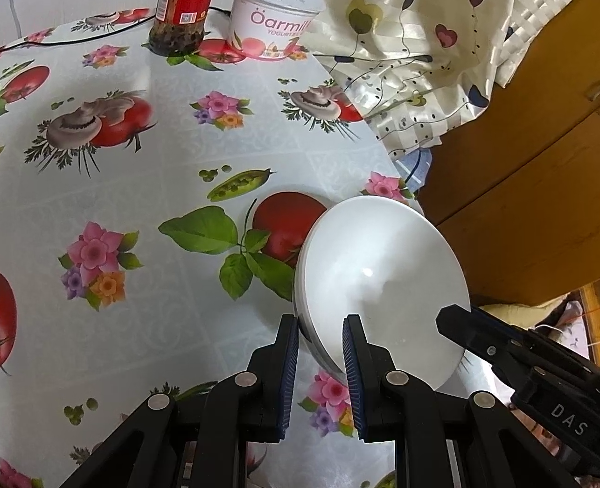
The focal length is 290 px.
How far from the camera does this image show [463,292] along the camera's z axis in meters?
0.155

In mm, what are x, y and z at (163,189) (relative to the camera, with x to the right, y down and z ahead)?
(-96, -38, 183)

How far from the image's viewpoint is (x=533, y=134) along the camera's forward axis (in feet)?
1.836

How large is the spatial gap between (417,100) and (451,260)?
0.392m

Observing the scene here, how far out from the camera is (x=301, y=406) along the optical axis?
6.17 inches

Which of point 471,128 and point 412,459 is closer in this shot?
point 412,459

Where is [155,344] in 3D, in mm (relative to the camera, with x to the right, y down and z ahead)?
(-83, 56, 142)

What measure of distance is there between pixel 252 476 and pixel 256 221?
16.8 centimetres

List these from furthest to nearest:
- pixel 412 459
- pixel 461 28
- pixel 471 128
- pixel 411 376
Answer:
pixel 471 128
pixel 461 28
pixel 411 376
pixel 412 459

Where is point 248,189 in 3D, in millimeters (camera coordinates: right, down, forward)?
(-38, -41, 209)

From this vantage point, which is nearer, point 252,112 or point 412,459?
point 412,459

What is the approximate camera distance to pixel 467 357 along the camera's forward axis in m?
0.218

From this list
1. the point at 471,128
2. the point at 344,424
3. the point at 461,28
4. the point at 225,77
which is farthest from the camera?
the point at 471,128

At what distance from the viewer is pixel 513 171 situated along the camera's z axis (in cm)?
64.8

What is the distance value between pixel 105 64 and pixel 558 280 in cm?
107.9

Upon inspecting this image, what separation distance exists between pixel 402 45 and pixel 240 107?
1.162 ft

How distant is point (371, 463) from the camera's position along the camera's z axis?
15.2cm

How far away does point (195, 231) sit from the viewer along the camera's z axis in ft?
0.591

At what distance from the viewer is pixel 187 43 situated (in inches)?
9.36

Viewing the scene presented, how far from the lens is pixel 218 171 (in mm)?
206

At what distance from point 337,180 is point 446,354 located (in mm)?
168

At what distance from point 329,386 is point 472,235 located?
0.865 metres
